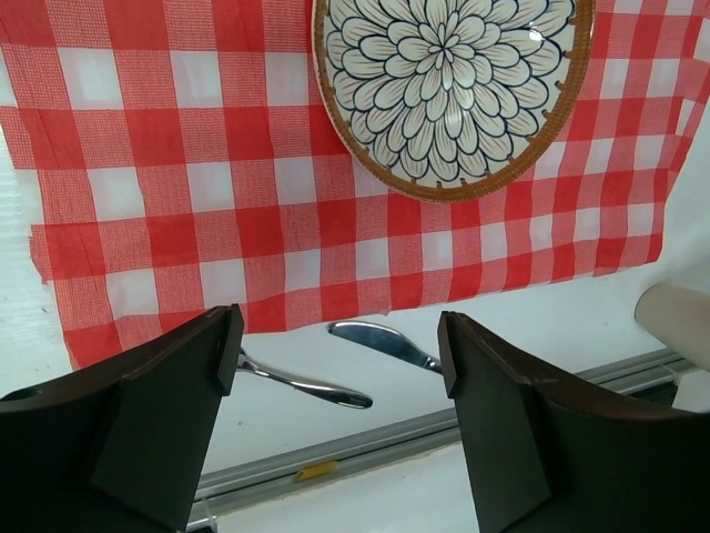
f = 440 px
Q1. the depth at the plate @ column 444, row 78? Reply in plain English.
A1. Relative to the camera, the plate @ column 444, row 78 sits at a depth of 12.1 inches.

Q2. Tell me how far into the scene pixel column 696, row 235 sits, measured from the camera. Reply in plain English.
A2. The distance from the camera to pixel column 696, row 235 is 19.6 inches.

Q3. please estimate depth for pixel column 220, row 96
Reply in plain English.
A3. Measured from the camera, pixel column 220, row 96 is 10.4 inches away.

